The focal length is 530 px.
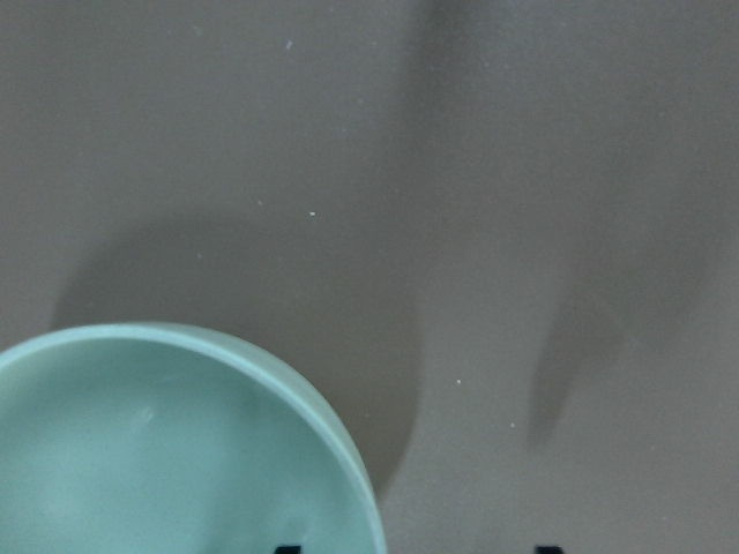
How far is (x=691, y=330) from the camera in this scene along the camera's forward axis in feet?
0.581

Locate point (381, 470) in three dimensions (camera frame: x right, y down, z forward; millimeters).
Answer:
(4, 70, 192)

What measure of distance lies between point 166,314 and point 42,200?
59 millimetres

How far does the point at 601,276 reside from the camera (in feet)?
0.579

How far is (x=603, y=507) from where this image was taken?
188 mm

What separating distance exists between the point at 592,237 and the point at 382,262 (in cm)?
6.9

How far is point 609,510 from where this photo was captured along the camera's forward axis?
18.8cm

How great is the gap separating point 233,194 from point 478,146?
0.083 metres

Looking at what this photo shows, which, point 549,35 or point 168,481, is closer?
point 549,35

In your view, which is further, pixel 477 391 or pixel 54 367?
pixel 477 391

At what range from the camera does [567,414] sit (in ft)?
0.605

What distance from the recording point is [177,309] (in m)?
0.189

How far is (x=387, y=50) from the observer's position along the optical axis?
0.561 feet

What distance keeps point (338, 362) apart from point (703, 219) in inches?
5.08

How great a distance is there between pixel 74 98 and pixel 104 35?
2.3cm

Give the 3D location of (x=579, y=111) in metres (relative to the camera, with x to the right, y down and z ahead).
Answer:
(0.066, -0.052, 0.170)

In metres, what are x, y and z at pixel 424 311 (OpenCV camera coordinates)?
(0.018, 0.012, 0.182)

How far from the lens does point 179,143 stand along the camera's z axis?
18.0 cm

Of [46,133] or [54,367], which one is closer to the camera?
[54,367]

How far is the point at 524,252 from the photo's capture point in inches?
6.97

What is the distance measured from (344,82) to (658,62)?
0.323 ft
